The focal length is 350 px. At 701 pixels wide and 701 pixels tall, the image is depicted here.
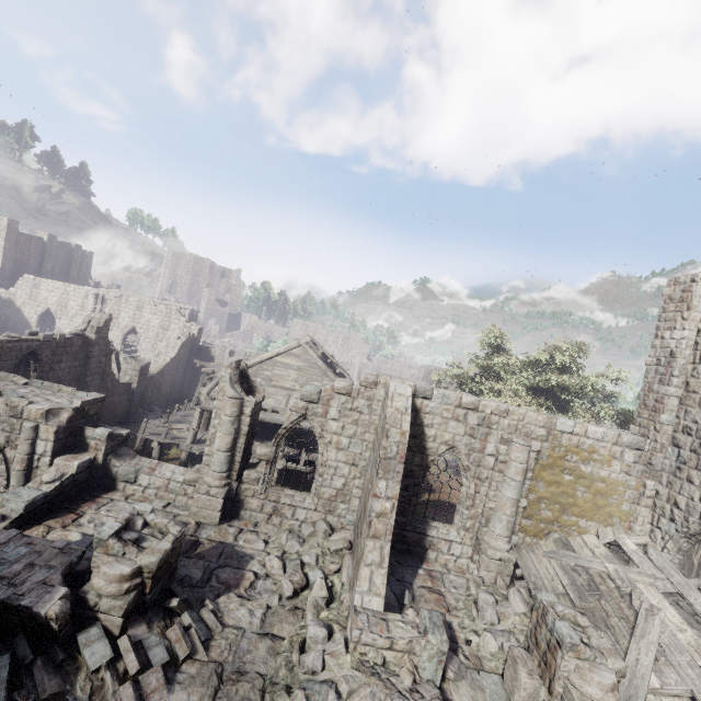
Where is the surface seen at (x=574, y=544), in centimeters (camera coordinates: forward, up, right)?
(1215, -674, 776)

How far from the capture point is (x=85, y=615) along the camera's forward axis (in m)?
6.73

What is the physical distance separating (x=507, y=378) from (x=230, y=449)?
16191mm

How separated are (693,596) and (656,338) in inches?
324

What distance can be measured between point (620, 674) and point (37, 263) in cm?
5388

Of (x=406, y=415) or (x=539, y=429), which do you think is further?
(x=539, y=429)

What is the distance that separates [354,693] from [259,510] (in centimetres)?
665

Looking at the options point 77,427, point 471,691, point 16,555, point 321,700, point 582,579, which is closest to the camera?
point 321,700

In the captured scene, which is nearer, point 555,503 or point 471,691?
point 471,691

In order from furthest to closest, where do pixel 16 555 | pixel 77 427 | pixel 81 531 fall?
pixel 77 427, pixel 81 531, pixel 16 555

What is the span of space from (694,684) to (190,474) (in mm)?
14490

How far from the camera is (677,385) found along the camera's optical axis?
12.1 meters

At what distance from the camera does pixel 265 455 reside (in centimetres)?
1235

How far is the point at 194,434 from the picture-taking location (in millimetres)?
18000

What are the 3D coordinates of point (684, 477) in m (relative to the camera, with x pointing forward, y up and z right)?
(11.38, -4.11, 10.83)

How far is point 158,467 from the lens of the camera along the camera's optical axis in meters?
12.9

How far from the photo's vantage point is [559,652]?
7.45 meters

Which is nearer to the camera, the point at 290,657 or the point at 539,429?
the point at 290,657

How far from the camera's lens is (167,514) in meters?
11.8

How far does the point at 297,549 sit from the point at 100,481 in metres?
7.47

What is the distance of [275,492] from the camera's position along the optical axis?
500 inches

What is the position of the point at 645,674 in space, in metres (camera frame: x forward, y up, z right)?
(8.12, -7.50, 6.84)

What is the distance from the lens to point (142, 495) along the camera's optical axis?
1250 cm
